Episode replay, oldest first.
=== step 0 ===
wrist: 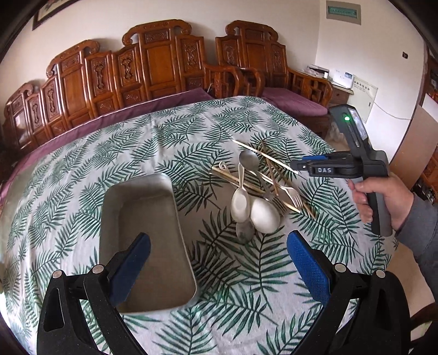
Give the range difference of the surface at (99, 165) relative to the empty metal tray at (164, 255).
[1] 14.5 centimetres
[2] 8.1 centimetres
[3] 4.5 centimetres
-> 1
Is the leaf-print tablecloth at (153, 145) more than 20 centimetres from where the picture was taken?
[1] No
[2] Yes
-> 2
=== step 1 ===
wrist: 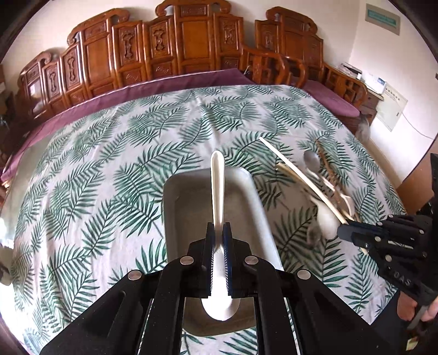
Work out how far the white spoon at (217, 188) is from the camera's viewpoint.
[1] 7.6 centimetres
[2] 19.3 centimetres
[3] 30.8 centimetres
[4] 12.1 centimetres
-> 4
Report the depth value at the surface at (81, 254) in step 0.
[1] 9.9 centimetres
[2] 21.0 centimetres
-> 2
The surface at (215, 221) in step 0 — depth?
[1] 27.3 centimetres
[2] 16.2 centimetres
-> 1
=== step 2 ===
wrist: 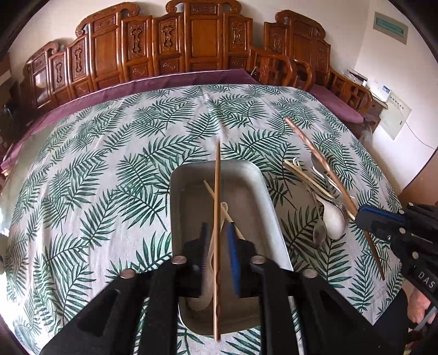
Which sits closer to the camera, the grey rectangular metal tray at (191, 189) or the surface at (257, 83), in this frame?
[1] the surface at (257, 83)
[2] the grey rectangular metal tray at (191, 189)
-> 2
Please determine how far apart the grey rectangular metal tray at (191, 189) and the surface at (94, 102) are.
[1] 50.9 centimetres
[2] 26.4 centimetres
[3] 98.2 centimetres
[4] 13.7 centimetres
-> 3
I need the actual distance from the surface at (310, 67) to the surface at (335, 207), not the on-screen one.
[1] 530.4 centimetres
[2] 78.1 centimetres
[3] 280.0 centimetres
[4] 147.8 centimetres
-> 2
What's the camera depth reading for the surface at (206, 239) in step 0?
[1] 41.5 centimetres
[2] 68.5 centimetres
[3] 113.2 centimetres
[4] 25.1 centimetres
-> 4
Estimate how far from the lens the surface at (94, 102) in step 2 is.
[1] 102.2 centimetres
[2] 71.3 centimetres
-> 2
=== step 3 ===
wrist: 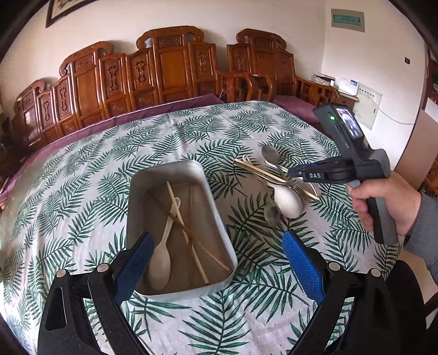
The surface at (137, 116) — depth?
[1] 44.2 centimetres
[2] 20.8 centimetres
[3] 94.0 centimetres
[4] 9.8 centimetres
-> 3
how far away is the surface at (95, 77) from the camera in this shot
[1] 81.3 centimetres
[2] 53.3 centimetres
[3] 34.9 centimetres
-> 1
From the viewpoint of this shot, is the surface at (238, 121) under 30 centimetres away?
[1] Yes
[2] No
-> 2
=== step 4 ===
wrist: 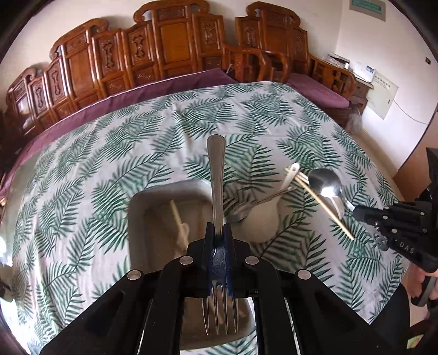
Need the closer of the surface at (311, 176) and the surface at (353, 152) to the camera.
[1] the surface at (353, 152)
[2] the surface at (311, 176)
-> 2
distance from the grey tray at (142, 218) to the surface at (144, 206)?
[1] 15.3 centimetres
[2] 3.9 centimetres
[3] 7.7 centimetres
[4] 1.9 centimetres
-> 4
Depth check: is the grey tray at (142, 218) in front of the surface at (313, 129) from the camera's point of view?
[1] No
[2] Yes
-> 2
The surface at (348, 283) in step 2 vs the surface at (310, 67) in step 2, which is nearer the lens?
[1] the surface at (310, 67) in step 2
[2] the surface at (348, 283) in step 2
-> 2
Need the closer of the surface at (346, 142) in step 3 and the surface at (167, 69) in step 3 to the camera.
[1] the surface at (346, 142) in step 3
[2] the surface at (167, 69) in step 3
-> 1
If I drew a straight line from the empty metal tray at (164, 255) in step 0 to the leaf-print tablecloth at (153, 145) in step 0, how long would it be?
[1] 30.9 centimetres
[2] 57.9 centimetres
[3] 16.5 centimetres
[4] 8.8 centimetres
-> 1
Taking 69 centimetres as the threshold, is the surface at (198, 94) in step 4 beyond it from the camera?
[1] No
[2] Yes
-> 1
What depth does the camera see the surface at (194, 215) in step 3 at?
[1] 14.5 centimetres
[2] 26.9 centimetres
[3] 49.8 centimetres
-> 2
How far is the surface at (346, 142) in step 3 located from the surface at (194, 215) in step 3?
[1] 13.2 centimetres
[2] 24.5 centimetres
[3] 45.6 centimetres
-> 2
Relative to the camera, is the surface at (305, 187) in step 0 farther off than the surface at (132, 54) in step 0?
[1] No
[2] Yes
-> 1
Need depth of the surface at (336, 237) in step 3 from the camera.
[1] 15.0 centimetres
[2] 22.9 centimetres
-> 2
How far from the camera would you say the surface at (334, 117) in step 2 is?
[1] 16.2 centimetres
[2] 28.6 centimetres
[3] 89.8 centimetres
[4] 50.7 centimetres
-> 4
